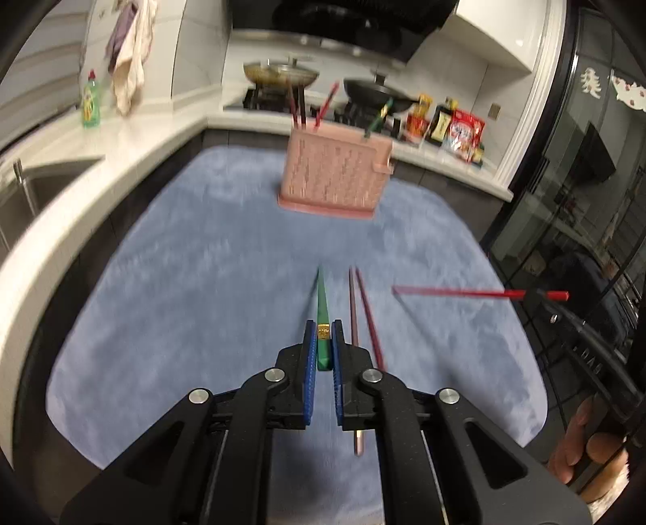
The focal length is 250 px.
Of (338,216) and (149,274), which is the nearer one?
(149,274)

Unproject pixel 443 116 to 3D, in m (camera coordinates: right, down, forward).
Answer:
(0.569, -0.692, 0.936)

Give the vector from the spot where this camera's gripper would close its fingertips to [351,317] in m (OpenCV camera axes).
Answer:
(0.033, 0.031, 0.158)

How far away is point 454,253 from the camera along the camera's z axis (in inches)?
18.07

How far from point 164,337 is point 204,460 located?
0.218 metres

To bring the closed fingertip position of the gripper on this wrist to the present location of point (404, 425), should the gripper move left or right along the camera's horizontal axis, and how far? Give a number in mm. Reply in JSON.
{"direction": "right", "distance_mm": 19}

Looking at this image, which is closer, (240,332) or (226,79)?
(240,332)

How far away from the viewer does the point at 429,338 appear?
0.959 feet

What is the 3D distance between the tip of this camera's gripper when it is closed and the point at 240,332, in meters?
0.143

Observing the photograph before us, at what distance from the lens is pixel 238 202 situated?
0.399 meters

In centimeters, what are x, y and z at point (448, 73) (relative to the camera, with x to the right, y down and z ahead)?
(71.4, -107.9, 97.8)

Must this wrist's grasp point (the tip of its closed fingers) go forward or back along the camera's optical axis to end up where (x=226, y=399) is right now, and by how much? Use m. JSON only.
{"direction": "back", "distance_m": 0.069}

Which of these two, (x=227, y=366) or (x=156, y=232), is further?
(x=156, y=232)

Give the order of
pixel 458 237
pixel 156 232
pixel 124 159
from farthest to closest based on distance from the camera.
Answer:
pixel 458 237 > pixel 124 159 > pixel 156 232

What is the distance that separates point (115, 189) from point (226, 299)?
280 mm

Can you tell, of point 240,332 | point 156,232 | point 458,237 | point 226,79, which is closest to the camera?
point 240,332

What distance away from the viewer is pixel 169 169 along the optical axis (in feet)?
1.605

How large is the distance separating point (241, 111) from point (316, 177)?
1.865ft

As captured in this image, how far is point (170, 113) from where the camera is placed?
1.938 ft

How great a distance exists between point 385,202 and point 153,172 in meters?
0.520

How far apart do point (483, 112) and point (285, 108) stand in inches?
44.82

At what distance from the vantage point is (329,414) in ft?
0.657

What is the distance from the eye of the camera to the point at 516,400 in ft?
0.783

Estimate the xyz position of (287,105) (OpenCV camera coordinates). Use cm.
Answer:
(-14.7, -63.8, 86.1)

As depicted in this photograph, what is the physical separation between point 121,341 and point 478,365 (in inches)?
17.27

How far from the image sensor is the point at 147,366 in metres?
0.180

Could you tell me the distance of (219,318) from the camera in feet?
0.795
